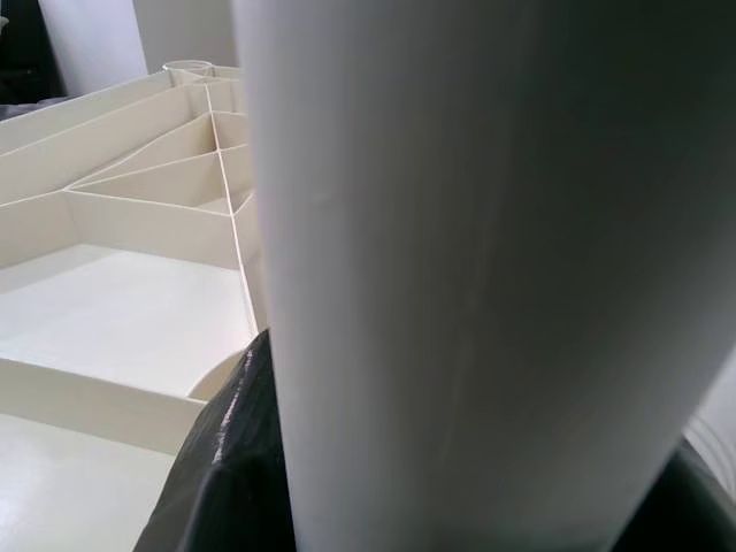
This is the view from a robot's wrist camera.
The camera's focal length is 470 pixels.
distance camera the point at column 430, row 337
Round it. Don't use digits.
five centimetres
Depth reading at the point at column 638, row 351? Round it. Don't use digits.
five centimetres
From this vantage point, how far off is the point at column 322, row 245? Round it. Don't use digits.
five centimetres
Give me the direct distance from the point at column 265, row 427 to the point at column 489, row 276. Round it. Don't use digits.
three centimetres
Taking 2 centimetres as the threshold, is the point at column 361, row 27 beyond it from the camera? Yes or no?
yes
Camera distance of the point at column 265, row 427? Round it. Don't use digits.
six centimetres
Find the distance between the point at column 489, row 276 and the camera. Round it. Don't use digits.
five centimetres
